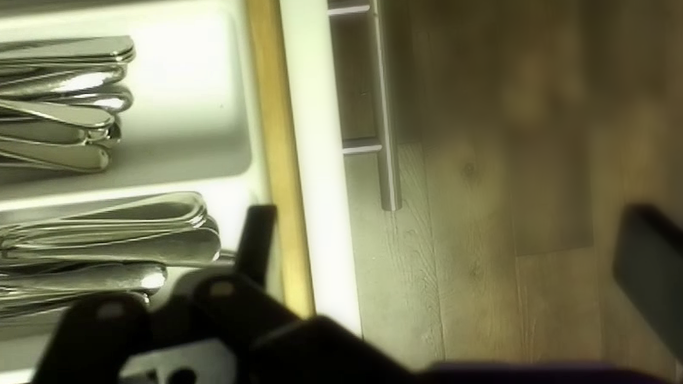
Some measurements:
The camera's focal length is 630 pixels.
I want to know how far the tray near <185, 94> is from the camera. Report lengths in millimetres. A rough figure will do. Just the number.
365

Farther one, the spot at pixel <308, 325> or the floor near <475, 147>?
floor near <475, 147>

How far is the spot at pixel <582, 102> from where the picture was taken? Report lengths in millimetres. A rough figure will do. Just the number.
1125

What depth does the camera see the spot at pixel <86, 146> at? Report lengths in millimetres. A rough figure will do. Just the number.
360

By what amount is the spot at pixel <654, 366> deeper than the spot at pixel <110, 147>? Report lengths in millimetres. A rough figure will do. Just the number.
875

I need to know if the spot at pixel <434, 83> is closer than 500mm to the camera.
Nope.

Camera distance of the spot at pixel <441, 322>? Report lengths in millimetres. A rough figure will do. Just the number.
1185

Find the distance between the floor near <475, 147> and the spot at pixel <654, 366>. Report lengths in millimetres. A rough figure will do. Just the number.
571

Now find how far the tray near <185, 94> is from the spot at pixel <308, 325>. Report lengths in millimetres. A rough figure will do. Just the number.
292

